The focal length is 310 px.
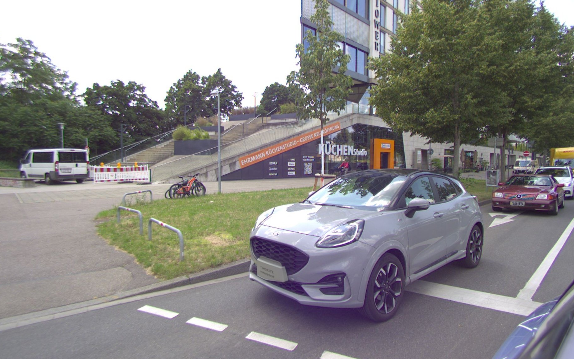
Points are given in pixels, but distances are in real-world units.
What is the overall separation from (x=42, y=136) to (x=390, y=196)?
43571 mm

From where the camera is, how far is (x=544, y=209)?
10.0 meters

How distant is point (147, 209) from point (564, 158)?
2701cm

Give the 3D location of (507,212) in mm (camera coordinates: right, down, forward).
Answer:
(7558, 1078, 10754)

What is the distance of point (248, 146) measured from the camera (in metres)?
25.4

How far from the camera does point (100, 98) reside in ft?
131

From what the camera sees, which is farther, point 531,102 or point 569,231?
point 531,102

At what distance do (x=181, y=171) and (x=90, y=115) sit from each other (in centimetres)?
2514

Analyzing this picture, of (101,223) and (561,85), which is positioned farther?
(561,85)

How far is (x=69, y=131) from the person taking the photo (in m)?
36.5

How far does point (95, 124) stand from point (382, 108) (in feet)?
120

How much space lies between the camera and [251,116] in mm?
37447

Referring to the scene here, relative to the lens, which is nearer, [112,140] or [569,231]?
[569,231]

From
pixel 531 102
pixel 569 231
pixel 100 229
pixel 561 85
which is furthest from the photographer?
pixel 561 85

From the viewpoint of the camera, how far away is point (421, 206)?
357 centimetres

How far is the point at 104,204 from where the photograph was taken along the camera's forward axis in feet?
35.3

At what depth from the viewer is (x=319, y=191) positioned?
4723 mm

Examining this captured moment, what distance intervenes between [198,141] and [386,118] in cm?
1493

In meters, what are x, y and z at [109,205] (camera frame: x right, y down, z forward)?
(-6.14, 0.85, 10.61)

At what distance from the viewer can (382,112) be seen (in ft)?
53.8

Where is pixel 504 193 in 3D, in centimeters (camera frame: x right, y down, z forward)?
(756, 44, 1089)

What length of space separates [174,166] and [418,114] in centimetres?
1683

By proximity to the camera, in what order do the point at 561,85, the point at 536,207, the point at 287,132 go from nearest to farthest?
the point at 536,207, the point at 561,85, the point at 287,132
